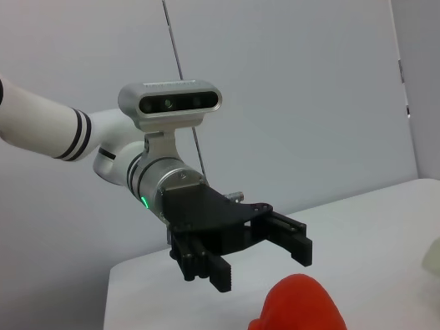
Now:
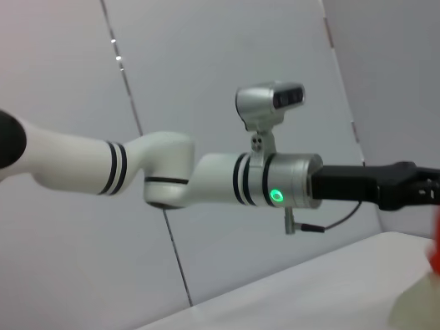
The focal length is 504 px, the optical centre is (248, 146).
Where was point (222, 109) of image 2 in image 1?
[262, 39]
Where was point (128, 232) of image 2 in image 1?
hidden
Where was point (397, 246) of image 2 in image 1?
[433, 194]
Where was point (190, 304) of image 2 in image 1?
hidden
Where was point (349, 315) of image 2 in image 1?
[378, 256]
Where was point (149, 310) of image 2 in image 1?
hidden
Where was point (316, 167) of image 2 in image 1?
moved
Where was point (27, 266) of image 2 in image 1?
[60, 184]
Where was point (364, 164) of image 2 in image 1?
[407, 107]
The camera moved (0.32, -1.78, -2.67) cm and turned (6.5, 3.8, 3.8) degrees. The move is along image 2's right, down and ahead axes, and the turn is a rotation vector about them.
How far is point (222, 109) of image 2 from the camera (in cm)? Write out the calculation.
In image 1: (262, 39)
Lens distortion: small
With the camera's turn undone = (262, 39) rotated by (-6.5, -3.8, -3.8) degrees = (223, 98)
Shift in y = 98 − 109 = -11 px
Pixels from centre = 98 − 146 = -48 px
Depth = (focal length × move down − pixels from centre × move ahead) / shift = (504 × (-1.78) − (-48) × (-2.67)) / (-11) = (-897.12 − 128.16) / (-11) = -1025.28 / (-11) = 93.2 cm
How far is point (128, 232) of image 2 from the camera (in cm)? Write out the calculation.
In image 1: hidden, so can't triangulate
Depth by eye ≈ 85.8 cm
